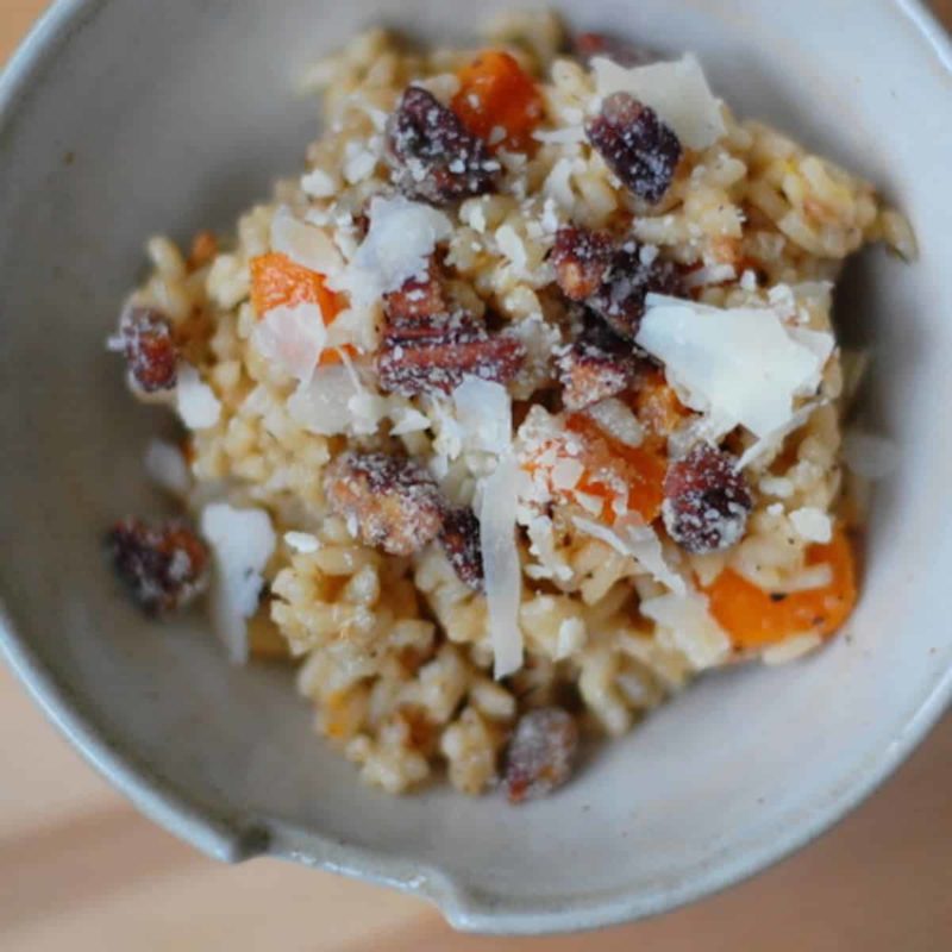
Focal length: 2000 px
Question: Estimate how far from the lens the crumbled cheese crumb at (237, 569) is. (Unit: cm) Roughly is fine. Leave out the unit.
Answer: 36

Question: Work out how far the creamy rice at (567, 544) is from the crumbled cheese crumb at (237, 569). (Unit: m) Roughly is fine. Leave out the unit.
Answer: 0.06

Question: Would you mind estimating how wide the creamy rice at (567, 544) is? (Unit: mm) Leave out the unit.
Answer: 123

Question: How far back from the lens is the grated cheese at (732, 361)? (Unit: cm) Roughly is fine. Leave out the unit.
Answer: 32

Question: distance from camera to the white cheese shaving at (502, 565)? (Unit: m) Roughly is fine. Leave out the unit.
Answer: 0.33

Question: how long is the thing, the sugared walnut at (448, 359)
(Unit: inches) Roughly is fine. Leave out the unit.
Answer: 1

